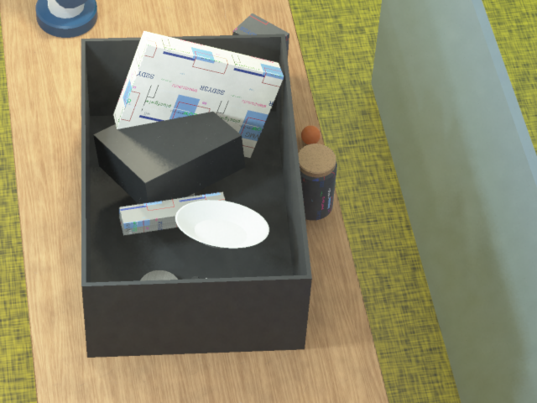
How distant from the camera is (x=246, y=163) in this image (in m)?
3.341

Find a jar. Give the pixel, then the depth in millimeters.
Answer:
[317,180], 3158 millimeters

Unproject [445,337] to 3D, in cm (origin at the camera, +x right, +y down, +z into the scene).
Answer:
(41.0, 31.5, 383.5)

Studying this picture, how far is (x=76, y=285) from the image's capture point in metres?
3.137

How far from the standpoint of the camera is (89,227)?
3.152m

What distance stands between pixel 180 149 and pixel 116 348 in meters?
0.397

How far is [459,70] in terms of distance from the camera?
3.470 m

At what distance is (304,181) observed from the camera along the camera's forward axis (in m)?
3.169

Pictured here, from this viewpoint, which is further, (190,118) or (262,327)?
(190,118)

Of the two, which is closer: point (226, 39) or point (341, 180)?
point (226, 39)

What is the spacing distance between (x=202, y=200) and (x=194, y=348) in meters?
0.278

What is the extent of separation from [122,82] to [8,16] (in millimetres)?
397

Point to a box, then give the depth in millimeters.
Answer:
(198, 86), 3174 millimeters

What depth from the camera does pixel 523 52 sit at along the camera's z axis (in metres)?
4.467

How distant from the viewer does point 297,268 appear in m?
3.076

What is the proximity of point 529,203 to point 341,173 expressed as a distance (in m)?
1.143

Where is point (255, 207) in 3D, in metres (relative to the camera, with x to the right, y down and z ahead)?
(-0.026, 0.012, 3.269)

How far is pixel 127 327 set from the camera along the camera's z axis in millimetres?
2970
